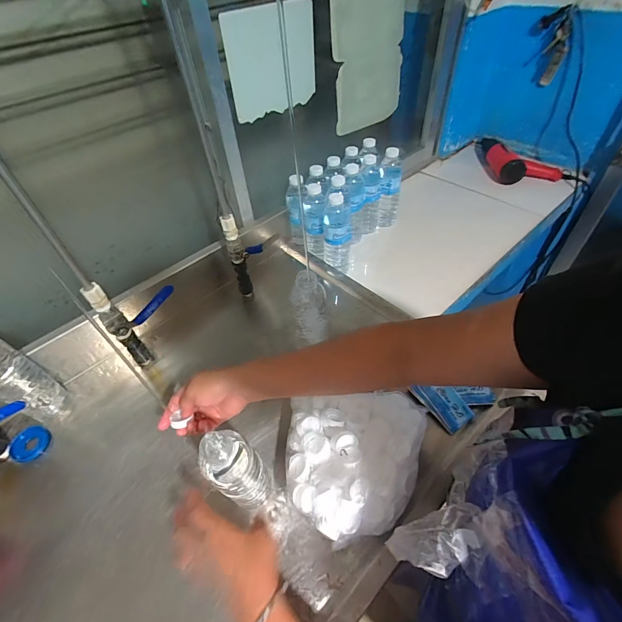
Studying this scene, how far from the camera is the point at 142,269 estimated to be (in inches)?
27.85

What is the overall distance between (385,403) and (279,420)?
182mm

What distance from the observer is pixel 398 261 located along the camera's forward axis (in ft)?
2.964

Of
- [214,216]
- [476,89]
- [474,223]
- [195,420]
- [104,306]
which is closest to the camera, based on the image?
[195,420]

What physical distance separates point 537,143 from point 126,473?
1.445 meters

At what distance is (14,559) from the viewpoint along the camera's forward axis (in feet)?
1.574

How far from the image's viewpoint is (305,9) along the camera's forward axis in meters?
0.606

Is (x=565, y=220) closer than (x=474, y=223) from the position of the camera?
No

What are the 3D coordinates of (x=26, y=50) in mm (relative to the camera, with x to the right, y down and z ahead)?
(-488, -446, 586)

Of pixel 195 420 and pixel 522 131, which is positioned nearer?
pixel 195 420

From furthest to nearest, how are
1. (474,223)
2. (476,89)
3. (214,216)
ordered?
1. (476,89)
2. (474,223)
3. (214,216)

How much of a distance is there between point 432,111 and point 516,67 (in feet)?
0.911

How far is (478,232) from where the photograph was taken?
94.2 cm

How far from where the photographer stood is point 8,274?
0.723m

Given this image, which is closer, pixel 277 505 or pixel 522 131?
pixel 277 505

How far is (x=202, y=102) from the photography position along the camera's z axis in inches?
24.16

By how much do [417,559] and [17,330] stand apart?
0.732 meters

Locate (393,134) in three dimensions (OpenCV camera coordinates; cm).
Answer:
(28.9, -61.8, 119.5)

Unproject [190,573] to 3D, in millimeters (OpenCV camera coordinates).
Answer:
(-129, 281, 366)

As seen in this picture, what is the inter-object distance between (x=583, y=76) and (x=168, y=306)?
1.258 metres

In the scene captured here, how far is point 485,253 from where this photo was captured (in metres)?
0.898

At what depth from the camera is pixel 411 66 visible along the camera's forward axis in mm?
1051

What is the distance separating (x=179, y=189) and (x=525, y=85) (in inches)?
42.46
